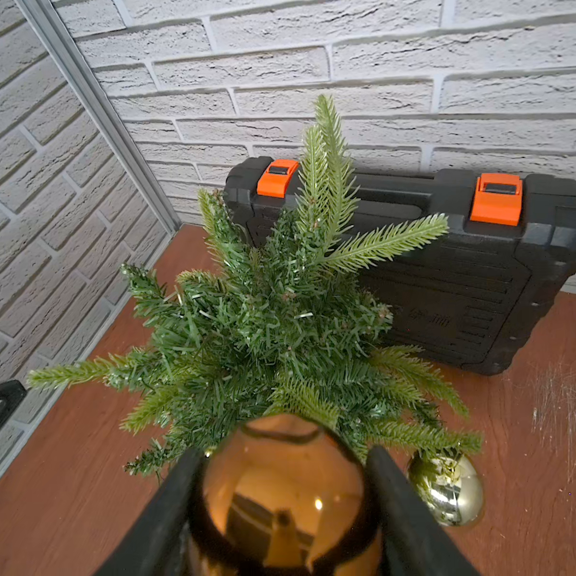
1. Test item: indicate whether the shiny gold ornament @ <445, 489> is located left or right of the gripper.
Right.
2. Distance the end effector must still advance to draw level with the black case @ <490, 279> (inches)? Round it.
9 in.
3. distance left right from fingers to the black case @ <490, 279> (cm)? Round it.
Right 20 cm.
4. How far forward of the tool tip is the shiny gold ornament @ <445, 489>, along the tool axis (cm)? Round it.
9 cm.
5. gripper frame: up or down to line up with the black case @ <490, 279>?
Down.
